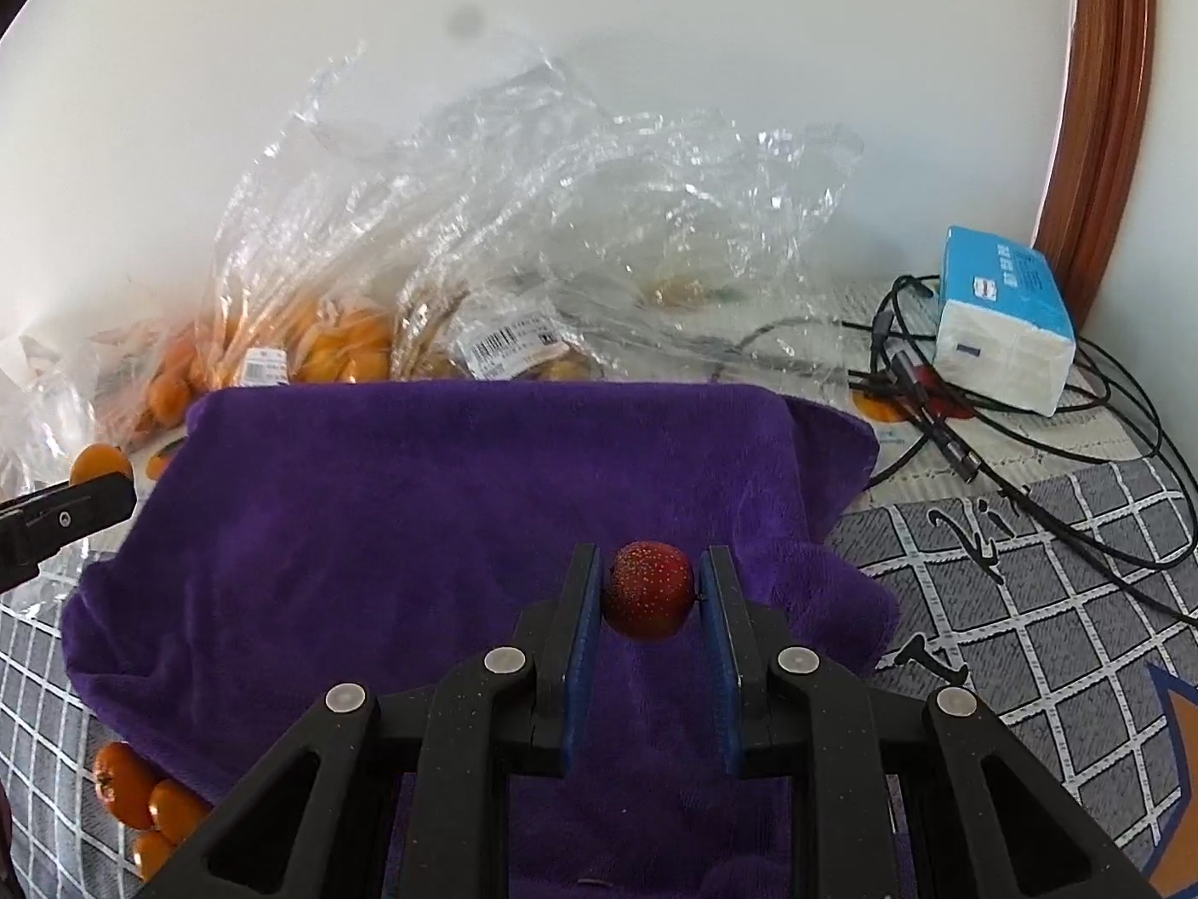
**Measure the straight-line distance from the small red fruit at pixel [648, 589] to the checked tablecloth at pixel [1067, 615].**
8.1 in

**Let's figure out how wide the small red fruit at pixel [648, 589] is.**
0.7 in

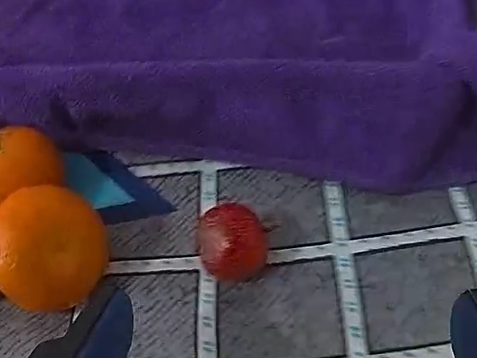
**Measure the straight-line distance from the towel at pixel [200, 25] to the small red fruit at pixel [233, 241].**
4.9 in

